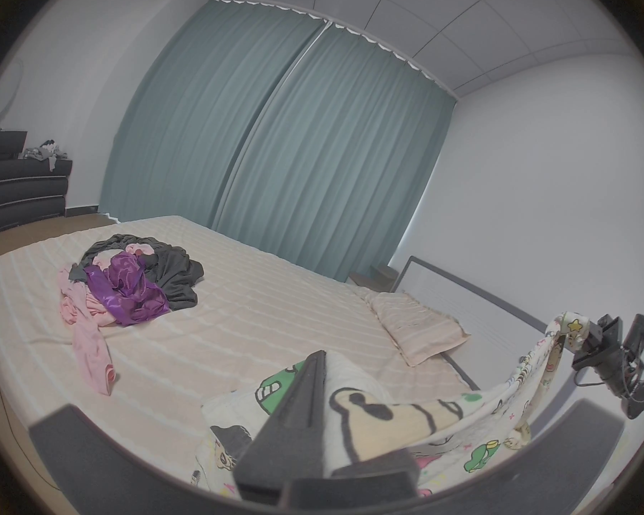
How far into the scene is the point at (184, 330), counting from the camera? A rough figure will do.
0.4 m

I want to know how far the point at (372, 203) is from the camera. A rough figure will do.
1.7 m

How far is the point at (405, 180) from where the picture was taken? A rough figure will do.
1.7 m

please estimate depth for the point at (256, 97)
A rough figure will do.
1.3 m

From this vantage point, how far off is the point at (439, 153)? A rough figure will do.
1.6 m

